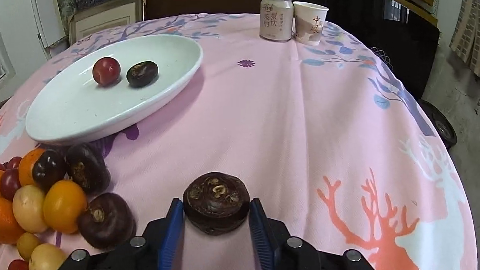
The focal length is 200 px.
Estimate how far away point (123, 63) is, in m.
0.291
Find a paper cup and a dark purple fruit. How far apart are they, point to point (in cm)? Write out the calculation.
Paper cup: pixel (310, 16), depth ≈ 28.8 cm
Dark purple fruit: pixel (216, 200), depth ≈ 11.3 cm
Gap across the image ≈ 32.9 cm
Depth gap = 28.8 − 11.3 = 17.5 cm
Distance = √(gap across the image² + depth gap²) = √(32.9² + 17.5²) = 37.3 cm
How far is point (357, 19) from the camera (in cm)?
156.0
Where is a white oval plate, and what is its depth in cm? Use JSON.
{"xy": [72, 110], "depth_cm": 21.7}
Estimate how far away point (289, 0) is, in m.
0.285
